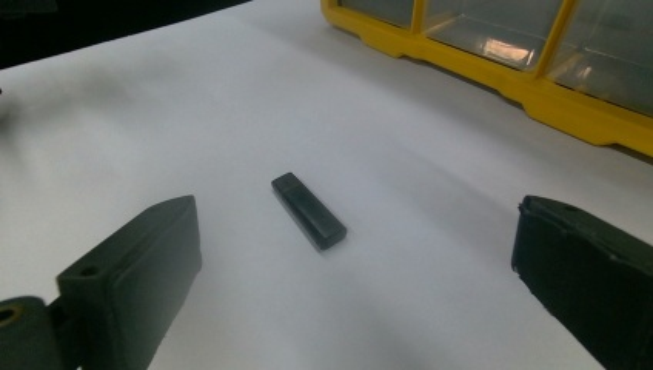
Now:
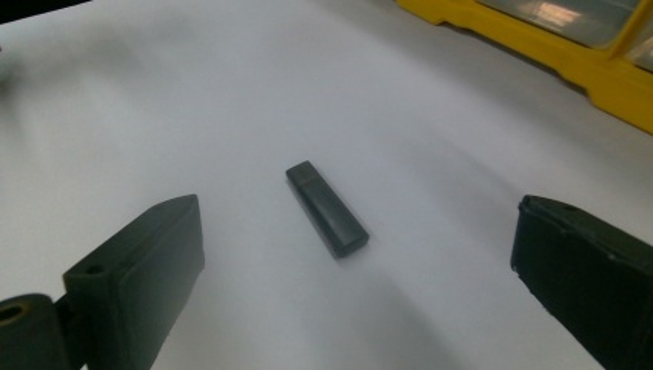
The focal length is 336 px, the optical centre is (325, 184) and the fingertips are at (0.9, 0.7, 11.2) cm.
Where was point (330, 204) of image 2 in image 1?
[312, 206]
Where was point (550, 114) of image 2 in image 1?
[495, 125]
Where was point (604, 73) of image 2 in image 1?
[533, 90]
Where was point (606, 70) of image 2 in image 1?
[533, 87]
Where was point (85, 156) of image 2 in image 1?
[84, 179]
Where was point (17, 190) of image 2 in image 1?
[19, 212]
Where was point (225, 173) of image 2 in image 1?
[216, 186]
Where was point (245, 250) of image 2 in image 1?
[237, 250]
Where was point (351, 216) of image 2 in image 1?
[331, 215]
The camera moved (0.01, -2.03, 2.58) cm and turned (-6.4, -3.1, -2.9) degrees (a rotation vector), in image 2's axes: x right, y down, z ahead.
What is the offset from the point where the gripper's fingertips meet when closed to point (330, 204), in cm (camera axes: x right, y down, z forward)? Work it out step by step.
Same point in image 1: (312, 206)
Lens distortion: small
Corrected for the turn = (312, 206) rotated by (6.4, 3.1, 2.9) degrees = (330, 168)
Shift in y = 168 - 204 = -36 px
Pixels from centre = 168 - 184 = -16 px
Depth = (focal length * move down - pixels from centre * move ahead) / shift = (336 * (-2.03) - (-16) * 2.58) / (-36) = (-682.08 - (-41.28)) / (-36) = -640.8 / (-36) = 17.8 cm
Right of the camera = (x - centre x) * depth / focal length = (330 - 325) * 17.8 / 336 = 0.3 cm
Down from the camera = (y - centre y) * depth / focal length = (204 - 184) * 17.8 / 336 = 1.1 cm
Offset = (right, down, depth) - fingertips = (0.3, 1.1, 17.8) - (0.9, 0.7, 11.2) = (-0.6, 0.4, 6.6) cm
Between the fingers? no
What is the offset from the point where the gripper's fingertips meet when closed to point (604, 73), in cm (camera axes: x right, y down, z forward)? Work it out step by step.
Same point in image 1: (533, 90)
Lens distortion: small
Corrected for the turn = (533, 90) rotated by (6.4, 3.1, 2.9) degrees = (574, 56)
Shift in x = 574 - 604 = -30 px
Pixels from centre = 574 - 325 = 249 px
Depth = (focal length * move right - pixels from centre * move ahead) / shift = (336 * 0.01 - 249 * 2.58) / (-30) = (3.36 - 642.42) / (-30) = -639.06 / (-30) = 21.3 cm
Right of the camera ~ 17.9 cm
Down from the camera ~ -7.1 cm
Offset = (right, down, depth) - fingertips = (17.9, -7.1, 21.3) - (0.9, 0.7, 11.2) = (17.0, -7.8, 10.1) cm
Between the fingers? no
